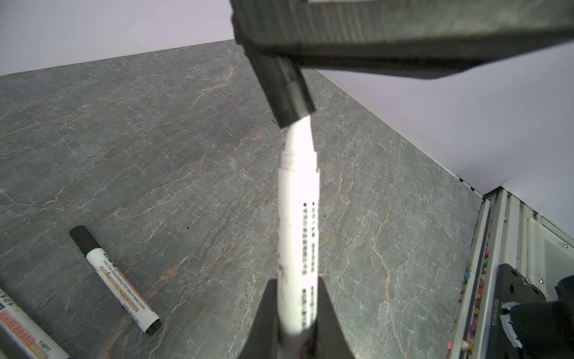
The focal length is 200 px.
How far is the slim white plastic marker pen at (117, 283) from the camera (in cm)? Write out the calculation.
Real size ≈ 13.8 cm
Opposite edges: (72, 228), (156, 331)
Size in pixels = sqrt((156 - 72)^2 + (331 - 228)^2) = 133 px
Distance = focal length * real size / size in pixels = 200 * 13.8 / 133 = 20.8 cm
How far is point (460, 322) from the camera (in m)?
0.284
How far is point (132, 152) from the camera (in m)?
0.295
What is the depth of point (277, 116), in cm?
6.5
